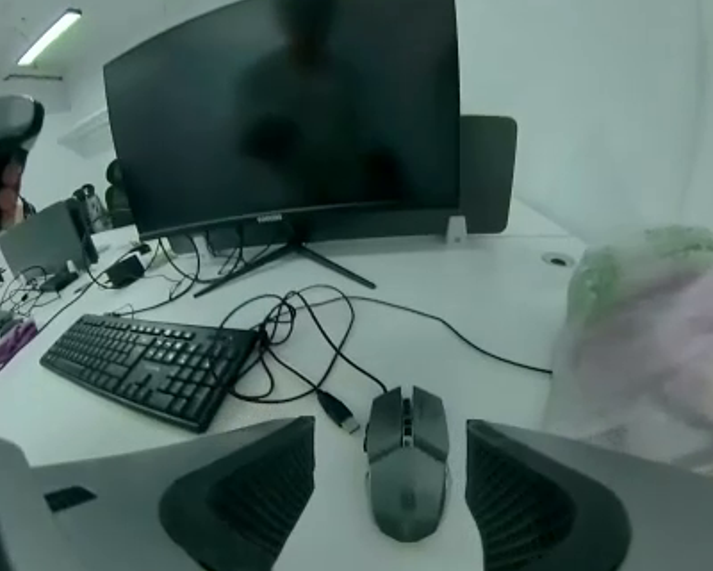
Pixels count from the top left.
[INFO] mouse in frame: yes
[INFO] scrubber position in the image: scrubber not found
